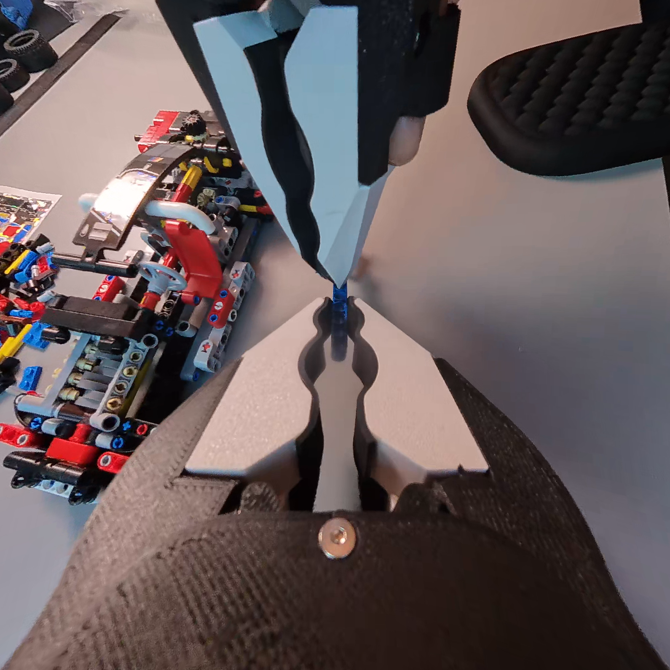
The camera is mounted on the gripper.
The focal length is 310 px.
Q1. What's the camera's distance to the point at x=492, y=142? Use centimeters.
A1. 22.3 cm

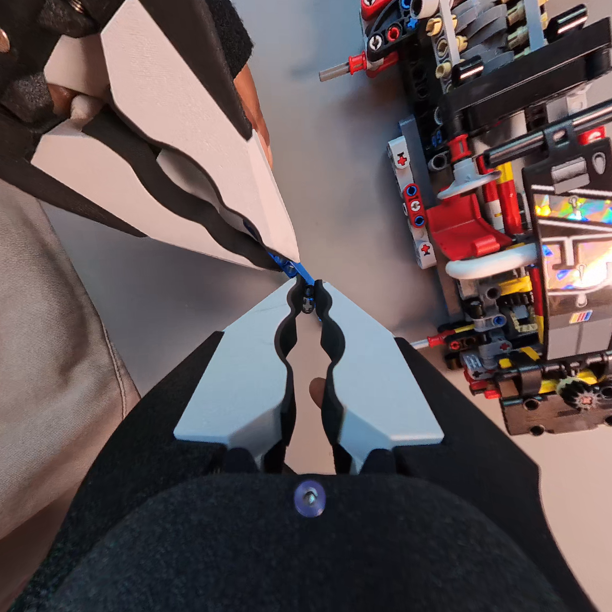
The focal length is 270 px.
Q2. What's the camera's distance to the point at x=276, y=147? Use centimeters.
A2. 16.7 cm

